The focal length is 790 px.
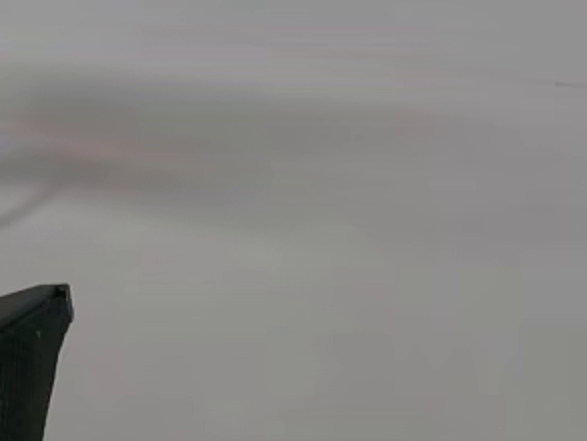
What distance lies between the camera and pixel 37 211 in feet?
0.668

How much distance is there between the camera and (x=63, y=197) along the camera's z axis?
0.209 meters

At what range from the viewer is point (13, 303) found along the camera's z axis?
0.090 meters

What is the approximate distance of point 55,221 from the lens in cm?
20.0

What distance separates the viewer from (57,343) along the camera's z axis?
0.097m
